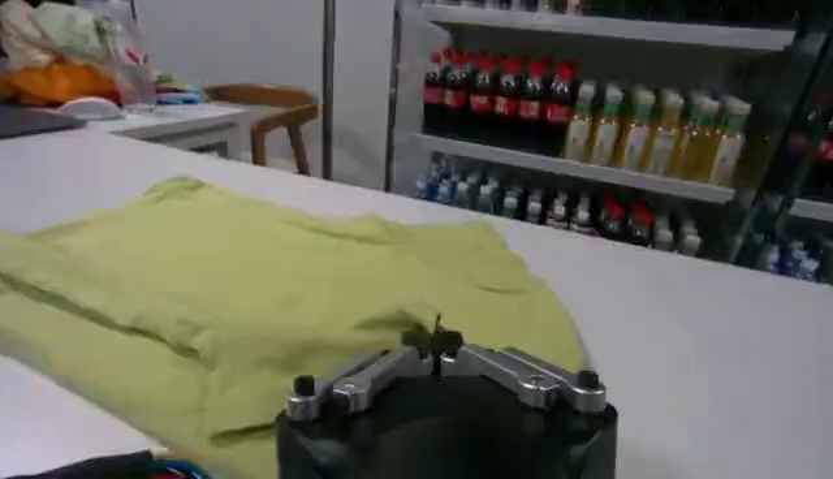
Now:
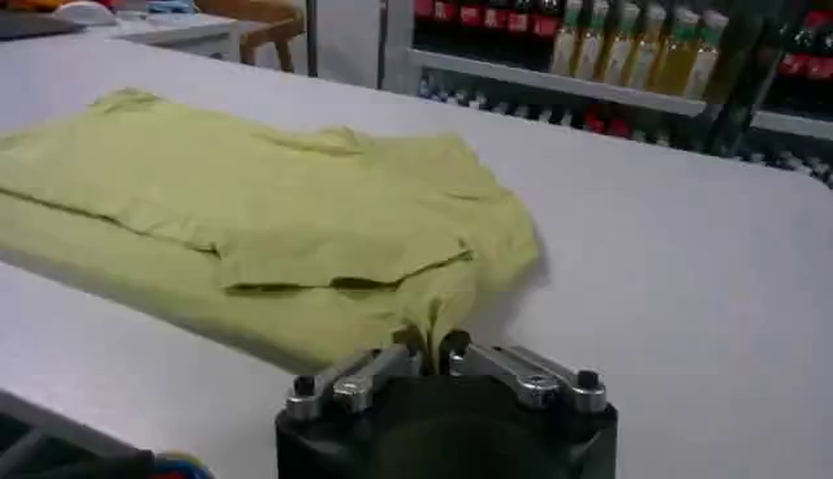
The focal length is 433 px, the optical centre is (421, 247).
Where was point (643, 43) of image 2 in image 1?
[662, 129]
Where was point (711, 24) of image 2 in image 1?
[733, 110]
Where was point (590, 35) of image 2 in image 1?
[604, 122]
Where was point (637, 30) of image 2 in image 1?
[654, 117]
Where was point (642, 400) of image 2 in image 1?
out of view
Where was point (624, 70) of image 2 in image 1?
[642, 156]
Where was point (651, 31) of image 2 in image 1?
[669, 118]
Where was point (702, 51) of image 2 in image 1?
[725, 137]
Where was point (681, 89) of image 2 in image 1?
[706, 175]
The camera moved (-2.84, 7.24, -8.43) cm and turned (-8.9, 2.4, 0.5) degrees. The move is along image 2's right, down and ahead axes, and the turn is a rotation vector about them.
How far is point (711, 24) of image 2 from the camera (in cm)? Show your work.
In image 1: (733, 110)
Lens distortion: small
Corrected for the turn = (733, 110) rotated by (8.9, -2.4, -0.5) degrees = (723, 34)
Shift in x = 723 - 711 = 12 px
Pixels from centre = 723 - 421 = 302 px
Depth = (focal length * move right - pixels from centre * move ahead) / shift = (433 * (-2.84) - 302 * (-8.43)) / 12 = (-1229.72 - (-2545.86)) / 12 = 1316.14 / 12 = 109.7 cm
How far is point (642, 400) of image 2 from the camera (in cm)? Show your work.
In image 1: out of view, so can't triangulate
Depth ~ 23.4 cm
